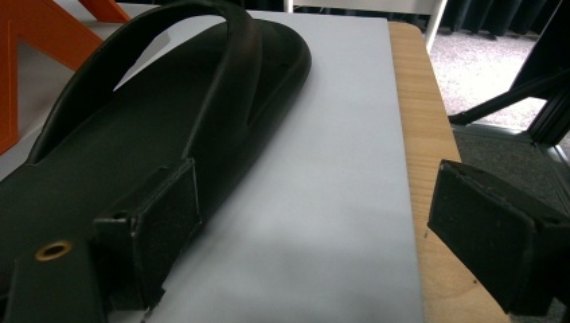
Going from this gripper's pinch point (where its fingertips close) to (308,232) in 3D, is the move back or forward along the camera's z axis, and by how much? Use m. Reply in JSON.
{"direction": "forward", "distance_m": 0.029}

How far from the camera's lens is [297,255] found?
13.3 cm

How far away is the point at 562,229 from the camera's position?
0.063m

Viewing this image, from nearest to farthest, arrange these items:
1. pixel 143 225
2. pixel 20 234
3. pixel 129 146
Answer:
pixel 143 225, pixel 20 234, pixel 129 146

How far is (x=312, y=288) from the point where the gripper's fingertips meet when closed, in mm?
46

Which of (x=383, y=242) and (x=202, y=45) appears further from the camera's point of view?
(x=202, y=45)

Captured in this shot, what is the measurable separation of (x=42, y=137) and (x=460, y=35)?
2.164m

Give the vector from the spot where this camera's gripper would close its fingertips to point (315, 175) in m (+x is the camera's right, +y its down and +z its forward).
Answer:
(0.009, -0.001, 0.056)

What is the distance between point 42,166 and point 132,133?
0.043 m

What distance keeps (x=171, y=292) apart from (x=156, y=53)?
239mm

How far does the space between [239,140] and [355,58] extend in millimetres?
177

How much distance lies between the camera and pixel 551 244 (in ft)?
0.209

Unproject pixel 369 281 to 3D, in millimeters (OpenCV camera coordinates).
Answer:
(36, 51, 124)

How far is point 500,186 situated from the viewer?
8.0cm

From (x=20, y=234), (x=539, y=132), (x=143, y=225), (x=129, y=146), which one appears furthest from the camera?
(x=539, y=132)

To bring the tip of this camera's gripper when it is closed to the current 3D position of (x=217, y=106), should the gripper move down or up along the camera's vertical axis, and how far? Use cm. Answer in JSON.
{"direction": "up", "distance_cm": 3.5}

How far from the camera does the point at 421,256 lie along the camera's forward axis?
150 mm

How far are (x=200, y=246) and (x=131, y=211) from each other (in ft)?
0.254

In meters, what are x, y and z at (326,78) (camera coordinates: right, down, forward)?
(0.036, -0.071, 0.248)

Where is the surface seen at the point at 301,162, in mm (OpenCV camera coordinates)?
(11, 0, 176)

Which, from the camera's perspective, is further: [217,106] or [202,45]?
[202,45]

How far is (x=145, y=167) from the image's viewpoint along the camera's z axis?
5.32 inches

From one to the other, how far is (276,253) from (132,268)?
79 mm

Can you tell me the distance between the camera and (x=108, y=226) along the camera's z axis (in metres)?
0.061

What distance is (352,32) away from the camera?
31.7 centimetres

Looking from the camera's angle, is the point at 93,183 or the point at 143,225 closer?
the point at 143,225

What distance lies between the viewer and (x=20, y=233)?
103 mm
